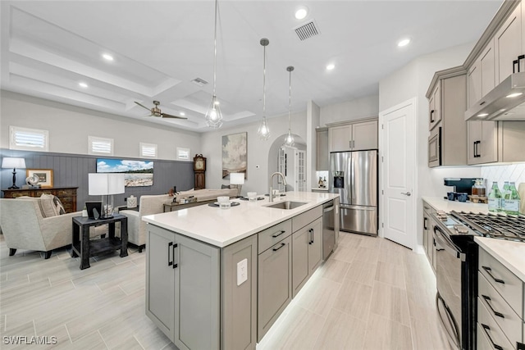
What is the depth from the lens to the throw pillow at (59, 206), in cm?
323.6
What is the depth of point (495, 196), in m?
1.771
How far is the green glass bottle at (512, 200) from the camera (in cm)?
161.7
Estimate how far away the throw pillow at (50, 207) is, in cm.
285.9
